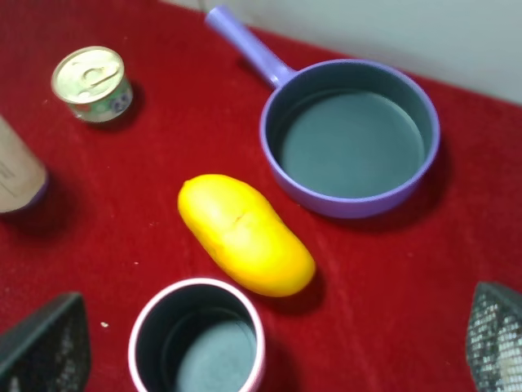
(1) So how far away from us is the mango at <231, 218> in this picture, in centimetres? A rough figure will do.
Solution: I'd say 36 cm.
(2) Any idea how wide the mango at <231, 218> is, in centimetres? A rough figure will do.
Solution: My estimate is 6 cm.
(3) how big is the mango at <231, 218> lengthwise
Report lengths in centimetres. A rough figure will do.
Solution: It's 12 cm long.
